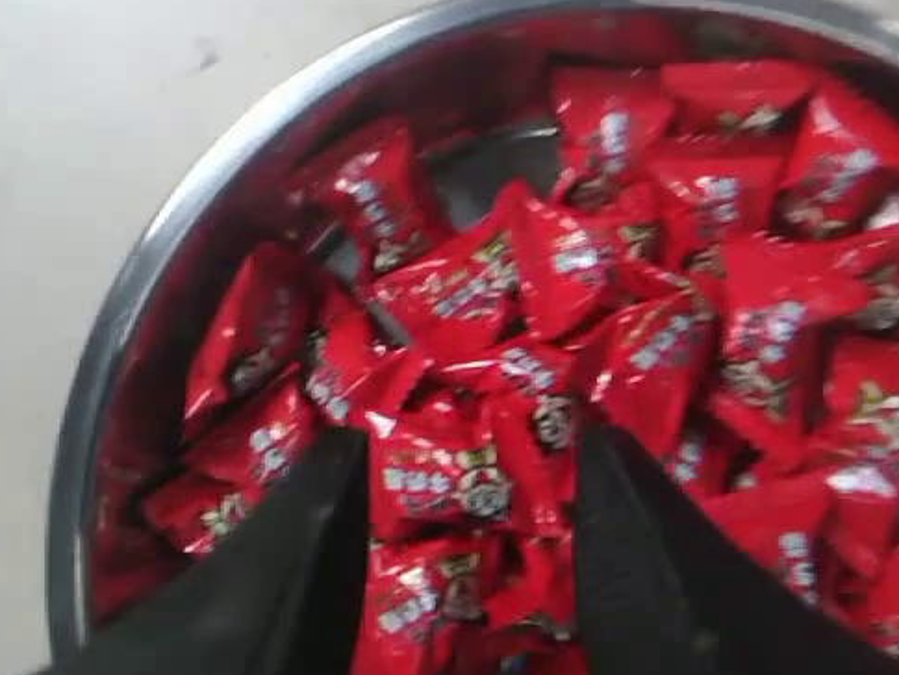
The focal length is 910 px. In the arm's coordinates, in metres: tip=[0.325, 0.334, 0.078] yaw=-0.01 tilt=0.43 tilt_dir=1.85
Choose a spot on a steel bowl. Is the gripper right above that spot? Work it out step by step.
Steel bowl: at (447, 62)
Where the gripper would land: (510, 422)
Offset right in the image ≈ -0.015 m
Offset up in the image ≈ 0.075 m
Image right, in the arm's axes = (cos(yaw), sin(yaw)) = (cos(-0.01), sin(-0.01)) = (1.000, -0.010)
Image up, in the arm's axes = (-sin(yaw), cos(yaw)) = (0.010, 1.000)
Move = offset right × image right + offset up × image up = -0.015 × (1.000, -0.010) + 0.075 × (0.010, 1.000) = (-0.014, 0.075) m
New position = tip + move = (0.325, 0.334) + (-0.014, 0.075) = (0.311, 0.409) m
Length of the move = √((-0.014)² + 0.075²) = 0.076 m
Lined up (within 0.02 m)? 0.076 ≥ 0.02, so no
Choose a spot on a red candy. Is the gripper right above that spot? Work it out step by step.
Red candy: at (380, 197)
Where the gripper would land: (510, 422)
Offset right in the image ≈ -0.029 m
Offset up in the image ≈ 0.047 m
Image right, in the arm's axes = (cos(yaw), sin(yaw)) = (cos(-0.01), sin(-0.01)) = (1.000, -0.010)
Image up, in the arm's axes = (-sin(yaw), cos(yaw)) = (0.010, 1.000)
Move = offset right × image right + offset up × image up = -0.029 × (1.000, -0.010) + 0.047 × (0.010, 1.000) = (-0.029, 0.047) m
New position = tip + move = (0.325, 0.334) + (-0.029, 0.047) = (0.296, 0.381) m
Length of the move = √((-0.029)² + 0.047²) = 0.055 m
Lined up (within 0.02 m)? 0.055 ≥ 0.02, so no
